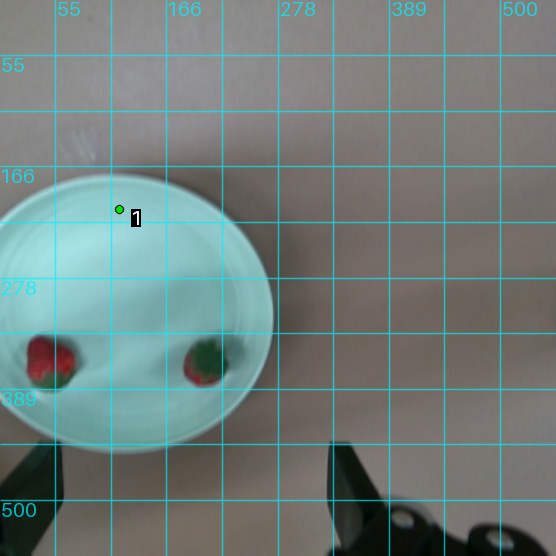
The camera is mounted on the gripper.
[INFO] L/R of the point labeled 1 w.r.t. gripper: left
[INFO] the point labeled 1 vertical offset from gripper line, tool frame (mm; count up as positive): +98
